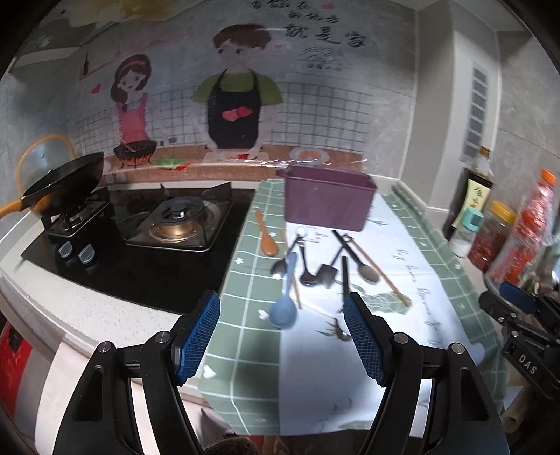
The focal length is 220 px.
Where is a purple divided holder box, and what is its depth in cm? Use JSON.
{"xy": [328, 202], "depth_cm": 42.3}
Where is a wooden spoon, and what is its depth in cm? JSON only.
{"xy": [266, 239], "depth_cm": 40.5}
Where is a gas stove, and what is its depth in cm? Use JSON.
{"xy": [174, 224], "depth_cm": 38.3}
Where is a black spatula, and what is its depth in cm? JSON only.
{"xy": [327, 270], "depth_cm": 34.1}
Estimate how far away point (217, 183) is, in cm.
63.4
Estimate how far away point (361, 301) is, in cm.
9.8
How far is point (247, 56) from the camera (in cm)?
44.4
